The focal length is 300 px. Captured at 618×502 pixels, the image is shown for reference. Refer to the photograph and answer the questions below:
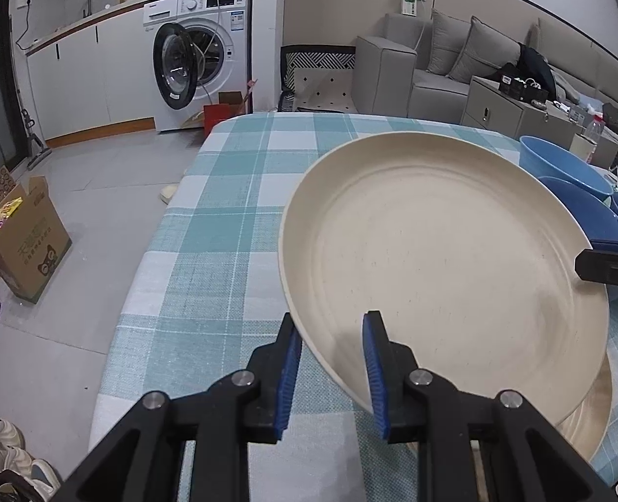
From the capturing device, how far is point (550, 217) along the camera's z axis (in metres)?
0.159

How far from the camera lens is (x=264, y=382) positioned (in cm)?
8.1

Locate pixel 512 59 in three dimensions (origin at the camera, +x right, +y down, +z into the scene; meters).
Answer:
(1.240, -1.198, 1.259)

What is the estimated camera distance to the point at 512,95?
795 millimetres

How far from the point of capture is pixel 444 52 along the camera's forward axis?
57.24 inches

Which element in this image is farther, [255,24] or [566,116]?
[255,24]

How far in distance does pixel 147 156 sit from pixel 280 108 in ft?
2.837

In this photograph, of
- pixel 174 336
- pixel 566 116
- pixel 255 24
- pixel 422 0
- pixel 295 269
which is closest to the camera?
pixel 295 269

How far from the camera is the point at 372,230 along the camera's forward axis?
0.544 ft

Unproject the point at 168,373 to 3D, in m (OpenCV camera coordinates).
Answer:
(-0.104, 0.090, 0.191)

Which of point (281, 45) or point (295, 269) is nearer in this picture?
point (295, 269)

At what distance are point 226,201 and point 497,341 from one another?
1.003ft

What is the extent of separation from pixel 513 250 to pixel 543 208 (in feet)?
0.143

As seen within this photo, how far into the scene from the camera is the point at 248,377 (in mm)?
79

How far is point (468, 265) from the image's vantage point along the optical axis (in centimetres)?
15.8

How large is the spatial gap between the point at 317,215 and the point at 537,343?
147 millimetres

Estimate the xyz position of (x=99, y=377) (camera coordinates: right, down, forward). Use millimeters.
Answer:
(-548, 327, 585)

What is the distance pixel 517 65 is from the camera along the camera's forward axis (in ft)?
4.195

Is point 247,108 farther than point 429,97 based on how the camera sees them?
Yes

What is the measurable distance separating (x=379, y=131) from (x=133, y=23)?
1.722 meters

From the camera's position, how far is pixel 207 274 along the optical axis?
0.260 meters

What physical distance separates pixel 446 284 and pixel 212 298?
18.1 centimetres

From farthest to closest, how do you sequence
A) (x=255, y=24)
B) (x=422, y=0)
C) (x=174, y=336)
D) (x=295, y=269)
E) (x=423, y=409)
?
1. (x=422, y=0)
2. (x=255, y=24)
3. (x=174, y=336)
4. (x=295, y=269)
5. (x=423, y=409)
